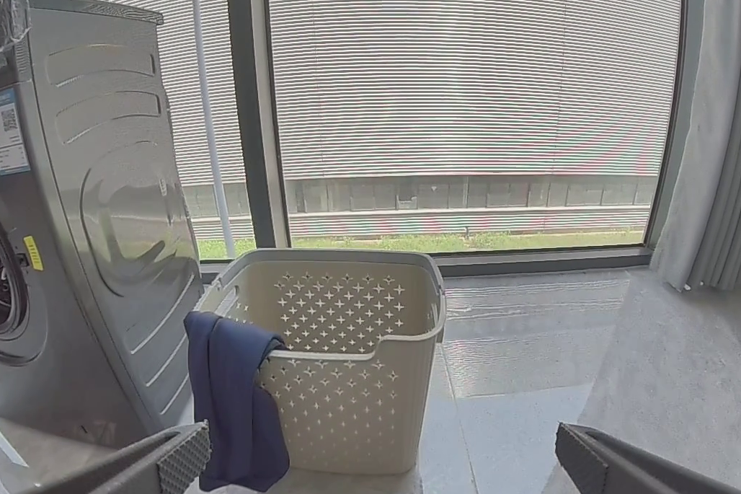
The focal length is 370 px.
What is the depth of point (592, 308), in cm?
106.9
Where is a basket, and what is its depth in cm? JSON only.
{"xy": [360, 319], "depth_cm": 75.1}
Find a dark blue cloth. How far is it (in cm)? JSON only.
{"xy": [225, 350], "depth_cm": 46.7}
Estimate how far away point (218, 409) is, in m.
0.477
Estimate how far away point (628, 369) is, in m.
0.816
